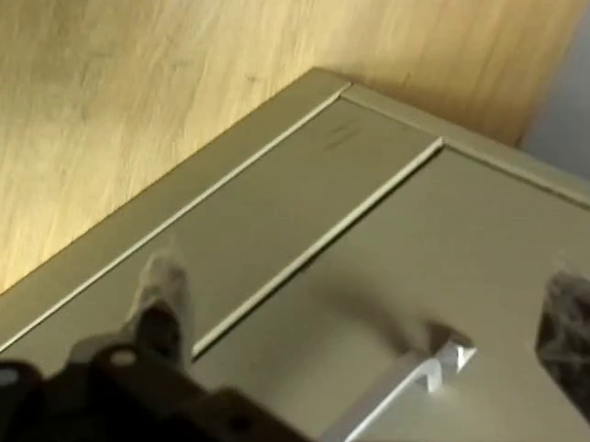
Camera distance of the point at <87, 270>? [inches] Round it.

Close to 15 inches.

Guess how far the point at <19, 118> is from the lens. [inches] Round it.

The camera is 14 inches from the point at <19, 118>.

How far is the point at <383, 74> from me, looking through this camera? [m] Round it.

It's 0.56 metres away.

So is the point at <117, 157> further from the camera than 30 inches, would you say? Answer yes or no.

No.

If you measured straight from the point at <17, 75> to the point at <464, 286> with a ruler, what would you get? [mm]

It's about 253 millimetres.

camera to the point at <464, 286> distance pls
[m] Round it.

About 0.35 metres.

